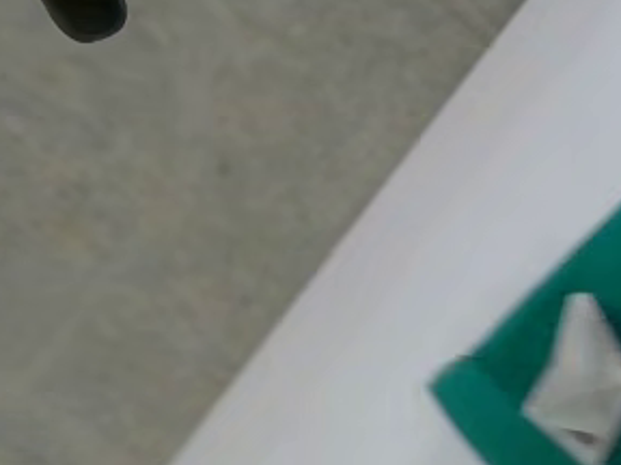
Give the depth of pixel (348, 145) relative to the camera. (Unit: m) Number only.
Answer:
0.635
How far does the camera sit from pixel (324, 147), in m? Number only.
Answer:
0.632
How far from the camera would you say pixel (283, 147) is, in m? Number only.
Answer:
0.628
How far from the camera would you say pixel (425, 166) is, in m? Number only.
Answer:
0.579
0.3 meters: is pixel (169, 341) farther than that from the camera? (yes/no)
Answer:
Yes
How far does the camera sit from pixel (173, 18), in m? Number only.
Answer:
0.600
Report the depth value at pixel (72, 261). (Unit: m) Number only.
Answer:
0.616
